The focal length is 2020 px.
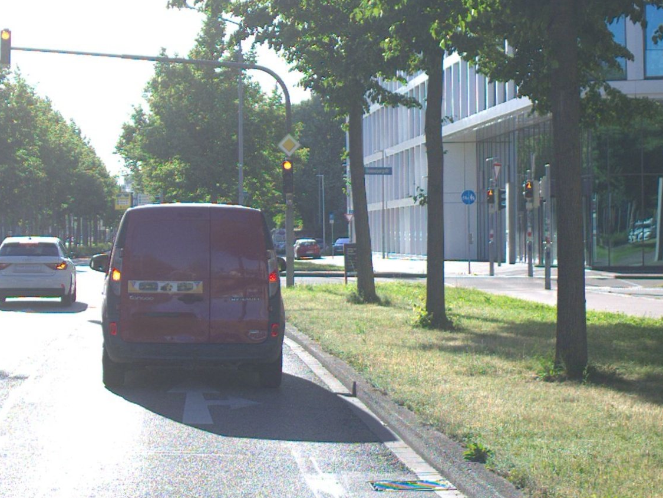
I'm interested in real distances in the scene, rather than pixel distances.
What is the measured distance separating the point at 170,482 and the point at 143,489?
0.35 metres

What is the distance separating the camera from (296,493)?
1145cm

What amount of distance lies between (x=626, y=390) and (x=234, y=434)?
3.98 meters

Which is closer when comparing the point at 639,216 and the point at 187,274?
the point at 187,274

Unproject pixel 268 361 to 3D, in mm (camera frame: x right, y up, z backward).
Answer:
(-605, -1069, -19326)

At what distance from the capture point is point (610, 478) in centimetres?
1104

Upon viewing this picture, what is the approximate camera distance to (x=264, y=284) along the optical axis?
1881 cm

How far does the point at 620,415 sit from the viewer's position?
14429 mm

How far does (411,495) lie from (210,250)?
7.48 m

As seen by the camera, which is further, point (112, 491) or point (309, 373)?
point (309, 373)

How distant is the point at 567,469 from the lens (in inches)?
446

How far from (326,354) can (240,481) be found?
11.5 meters

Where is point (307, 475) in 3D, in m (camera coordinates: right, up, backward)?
(-0.15, -1.37, -12.37)

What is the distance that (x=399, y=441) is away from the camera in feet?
47.6

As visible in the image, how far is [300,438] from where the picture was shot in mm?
14570

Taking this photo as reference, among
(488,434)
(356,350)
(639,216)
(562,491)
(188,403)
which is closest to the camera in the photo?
(562,491)

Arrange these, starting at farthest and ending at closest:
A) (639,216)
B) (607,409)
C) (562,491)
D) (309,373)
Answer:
(639,216), (309,373), (607,409), (562,491)

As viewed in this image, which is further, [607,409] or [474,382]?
[474,382]

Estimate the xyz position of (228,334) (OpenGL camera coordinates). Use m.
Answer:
(-0.96, -0.79, -18.80)

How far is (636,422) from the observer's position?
1399 cm

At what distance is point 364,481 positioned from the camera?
40.4 feet

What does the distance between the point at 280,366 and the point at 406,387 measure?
2.54 m

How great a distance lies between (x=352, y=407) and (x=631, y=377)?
327 cm
